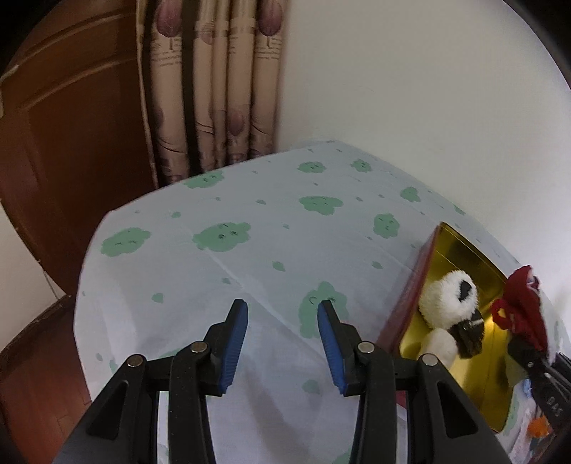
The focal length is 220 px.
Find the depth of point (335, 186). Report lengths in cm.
36.2 centimetres
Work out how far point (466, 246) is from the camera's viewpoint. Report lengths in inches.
9.3 inches
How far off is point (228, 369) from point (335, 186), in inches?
13.6 inches
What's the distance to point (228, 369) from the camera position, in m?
0.071 metres
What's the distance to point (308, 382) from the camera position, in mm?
144 millimetres
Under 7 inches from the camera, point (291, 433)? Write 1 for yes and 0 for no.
1
